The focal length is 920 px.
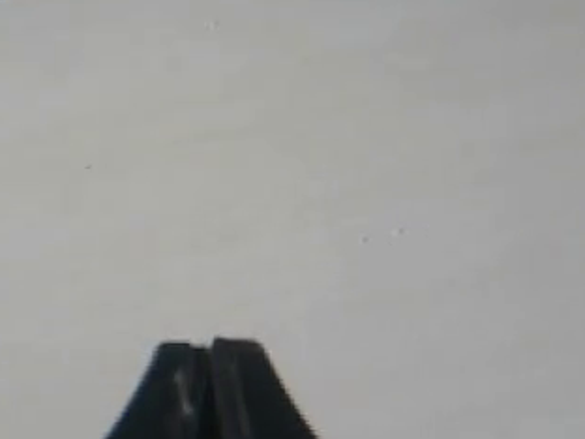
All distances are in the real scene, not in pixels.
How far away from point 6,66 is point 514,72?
334 mm

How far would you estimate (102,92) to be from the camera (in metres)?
0.591

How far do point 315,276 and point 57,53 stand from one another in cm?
26.5

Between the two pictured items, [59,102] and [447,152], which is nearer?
[447,152]

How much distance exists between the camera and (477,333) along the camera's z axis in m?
0.457

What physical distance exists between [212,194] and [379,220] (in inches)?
3.76

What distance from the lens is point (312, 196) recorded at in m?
0.522

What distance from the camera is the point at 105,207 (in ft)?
1.716

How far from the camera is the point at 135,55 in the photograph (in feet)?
2.021

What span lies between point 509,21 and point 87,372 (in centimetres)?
35.8

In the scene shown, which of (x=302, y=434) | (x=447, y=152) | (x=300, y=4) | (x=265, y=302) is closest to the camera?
(x=302, y=434)

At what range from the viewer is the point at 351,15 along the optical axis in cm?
63.1

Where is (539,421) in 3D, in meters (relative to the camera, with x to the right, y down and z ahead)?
(0.108, 0.088, 0.426)

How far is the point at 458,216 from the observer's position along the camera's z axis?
0.507m

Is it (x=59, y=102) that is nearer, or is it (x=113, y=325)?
(x=113, y=325)

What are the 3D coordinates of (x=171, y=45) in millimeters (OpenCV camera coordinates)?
(-82, -118, 620)

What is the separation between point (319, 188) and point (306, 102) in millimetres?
75

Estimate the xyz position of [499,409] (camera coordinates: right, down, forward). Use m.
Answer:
(0.092, 0.084, 0.430)

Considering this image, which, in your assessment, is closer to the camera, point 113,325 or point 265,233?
point 113,325

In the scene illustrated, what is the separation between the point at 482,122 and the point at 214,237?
175mm

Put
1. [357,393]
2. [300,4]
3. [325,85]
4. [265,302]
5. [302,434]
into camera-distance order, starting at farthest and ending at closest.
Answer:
[300,4] > [325,85] > [265,302] > [357,393] > [302,434]

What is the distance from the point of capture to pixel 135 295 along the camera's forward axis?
0.481 metres

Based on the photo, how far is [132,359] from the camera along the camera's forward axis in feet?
1.493
